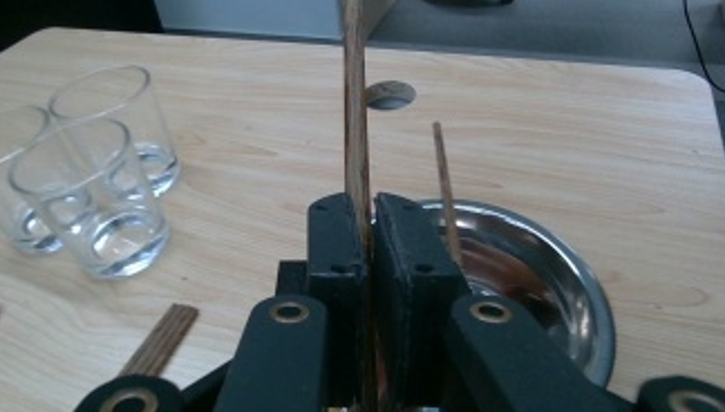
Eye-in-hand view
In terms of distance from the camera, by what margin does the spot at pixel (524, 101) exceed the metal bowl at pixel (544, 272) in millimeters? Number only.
170
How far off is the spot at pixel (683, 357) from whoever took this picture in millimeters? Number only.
251
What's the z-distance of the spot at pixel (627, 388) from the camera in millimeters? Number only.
242
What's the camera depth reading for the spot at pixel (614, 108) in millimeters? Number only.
401
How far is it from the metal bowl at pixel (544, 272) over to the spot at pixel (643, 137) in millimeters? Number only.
188
